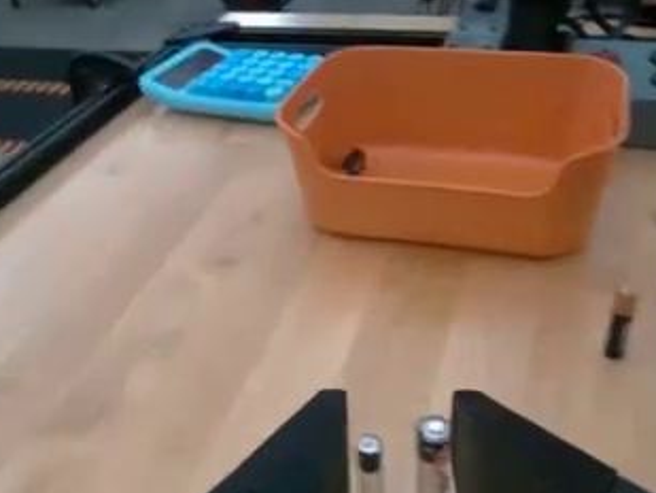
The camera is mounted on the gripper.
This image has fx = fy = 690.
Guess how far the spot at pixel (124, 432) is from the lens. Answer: roughly 333 mm
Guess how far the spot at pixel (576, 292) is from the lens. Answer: roughly 392 mm
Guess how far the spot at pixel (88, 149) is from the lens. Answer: roughly 598 mm
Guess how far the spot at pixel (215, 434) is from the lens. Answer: roughly 327 mm
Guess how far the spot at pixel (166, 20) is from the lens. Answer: roughly 3649 mm
